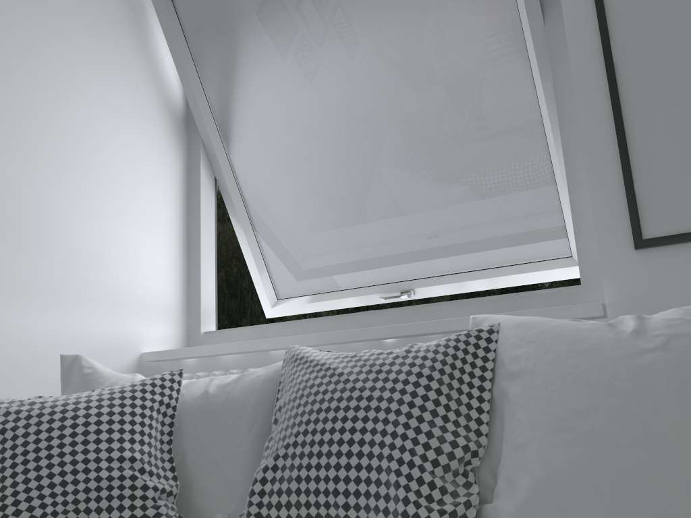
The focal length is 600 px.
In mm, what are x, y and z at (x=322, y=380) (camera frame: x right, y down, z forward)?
(-46, 239, 1182)

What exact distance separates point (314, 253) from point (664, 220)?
130cm

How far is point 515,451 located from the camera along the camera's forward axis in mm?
929

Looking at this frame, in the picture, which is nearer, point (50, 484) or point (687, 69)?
point (50, 484)

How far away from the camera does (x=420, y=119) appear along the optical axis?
1.97m

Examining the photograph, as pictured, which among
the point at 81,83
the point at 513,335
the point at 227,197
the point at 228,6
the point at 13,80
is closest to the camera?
the point at 513,335

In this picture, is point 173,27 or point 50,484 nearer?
point 50,484

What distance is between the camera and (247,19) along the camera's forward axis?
2.09 meters

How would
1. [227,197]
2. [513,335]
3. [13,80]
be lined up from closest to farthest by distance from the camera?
[513,335]
[13,80]
[227,197]

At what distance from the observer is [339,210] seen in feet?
7.26

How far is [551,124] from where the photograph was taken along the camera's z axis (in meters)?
1.78

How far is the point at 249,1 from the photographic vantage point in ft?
6.78

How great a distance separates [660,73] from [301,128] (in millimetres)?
1178

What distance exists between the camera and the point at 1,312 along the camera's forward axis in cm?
159

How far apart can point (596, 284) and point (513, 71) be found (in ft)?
2.31

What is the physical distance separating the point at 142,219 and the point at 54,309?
46cm

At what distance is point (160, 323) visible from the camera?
6.81 ft

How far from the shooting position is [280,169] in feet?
7.39

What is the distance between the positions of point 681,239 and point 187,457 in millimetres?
1169

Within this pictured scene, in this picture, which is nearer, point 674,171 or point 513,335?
point 513,335

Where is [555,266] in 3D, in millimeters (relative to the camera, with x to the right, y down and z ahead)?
(678, 23, 1938)

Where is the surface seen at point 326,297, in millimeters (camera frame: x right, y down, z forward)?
(-75, 152, 2349)

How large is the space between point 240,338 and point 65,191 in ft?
2.38
